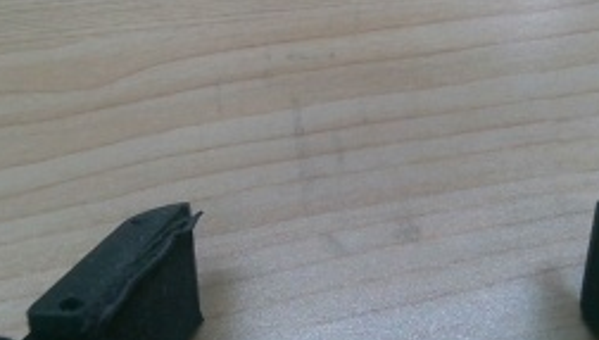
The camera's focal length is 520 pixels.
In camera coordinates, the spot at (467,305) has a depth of 4.1 in.
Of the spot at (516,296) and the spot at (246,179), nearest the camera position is the spot at (516,296).
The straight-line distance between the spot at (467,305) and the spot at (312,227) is 1.5 in.
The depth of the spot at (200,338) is 4.2 in.
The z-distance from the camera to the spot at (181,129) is 5.3 in.
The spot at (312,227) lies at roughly 4.6 in from the camera.
